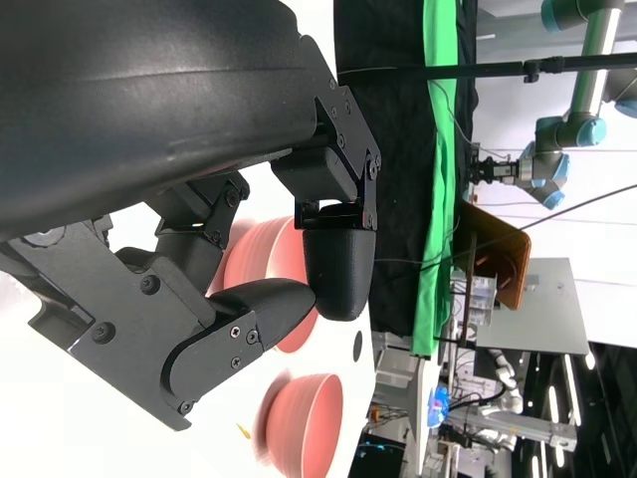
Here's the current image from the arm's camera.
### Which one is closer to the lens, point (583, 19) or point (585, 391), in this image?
Point (583, 19) is nearer.

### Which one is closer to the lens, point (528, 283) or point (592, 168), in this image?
Point (528, 283) is nearer.

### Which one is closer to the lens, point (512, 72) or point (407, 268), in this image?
Point (512, 72) is nearer.

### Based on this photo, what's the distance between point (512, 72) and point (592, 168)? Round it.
It's about 1.6 m.

